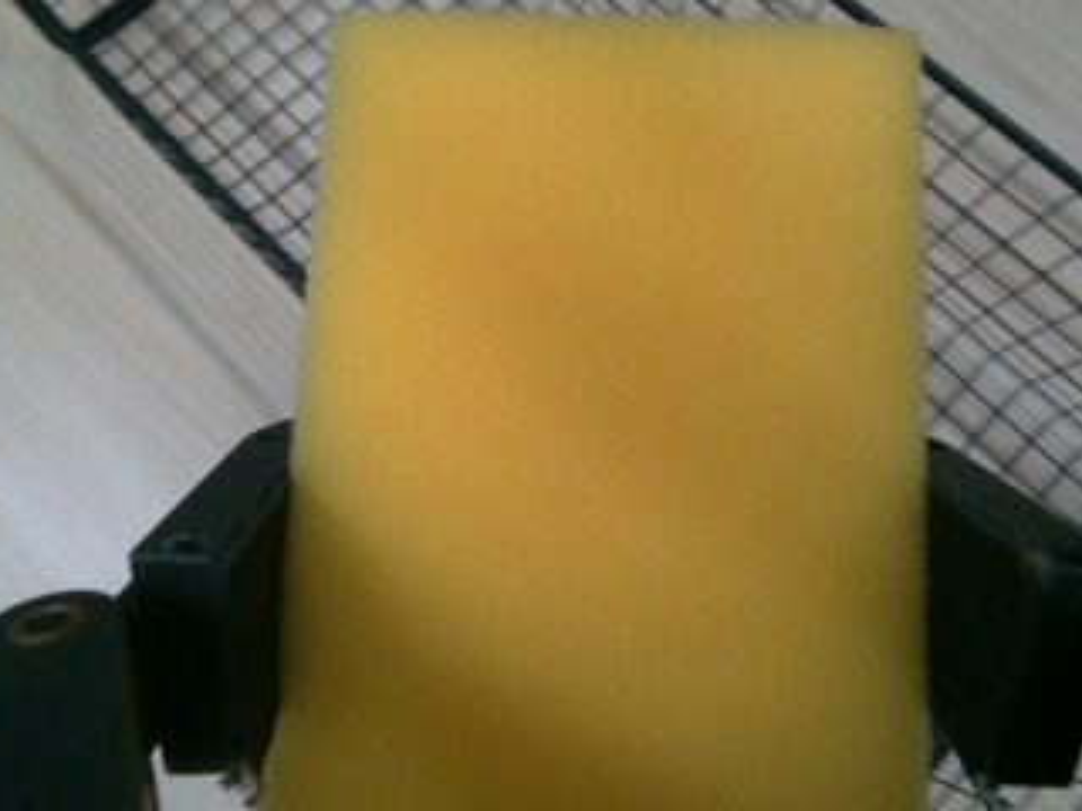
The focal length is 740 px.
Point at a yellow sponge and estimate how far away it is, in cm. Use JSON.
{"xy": [606, 566], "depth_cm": 7.4}
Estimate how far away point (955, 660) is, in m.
0.07
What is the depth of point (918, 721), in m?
0.08
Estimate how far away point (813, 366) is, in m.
0.07
